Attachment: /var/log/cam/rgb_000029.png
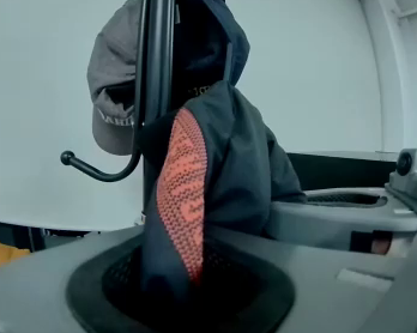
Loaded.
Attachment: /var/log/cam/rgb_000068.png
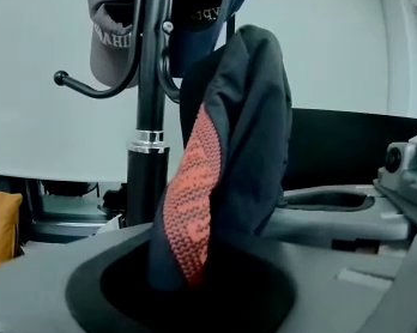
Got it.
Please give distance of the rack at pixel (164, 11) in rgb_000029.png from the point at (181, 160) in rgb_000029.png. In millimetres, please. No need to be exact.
200 mm

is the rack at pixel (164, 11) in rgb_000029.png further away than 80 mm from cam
Yes

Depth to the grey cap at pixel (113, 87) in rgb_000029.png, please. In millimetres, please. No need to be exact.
198 mm

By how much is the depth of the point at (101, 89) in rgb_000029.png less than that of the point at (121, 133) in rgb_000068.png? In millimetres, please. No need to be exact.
326 mm

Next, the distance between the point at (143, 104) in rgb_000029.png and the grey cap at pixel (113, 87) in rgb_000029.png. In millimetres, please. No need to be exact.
54 mm

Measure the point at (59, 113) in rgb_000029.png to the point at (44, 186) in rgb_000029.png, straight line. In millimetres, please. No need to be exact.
245 mm

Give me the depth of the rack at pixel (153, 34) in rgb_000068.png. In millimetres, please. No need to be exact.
146 mm

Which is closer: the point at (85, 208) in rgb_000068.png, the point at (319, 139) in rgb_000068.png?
The point at (319, 139) in rgb_000068.png

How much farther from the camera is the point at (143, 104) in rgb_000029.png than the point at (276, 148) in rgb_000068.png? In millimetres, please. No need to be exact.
93 mm

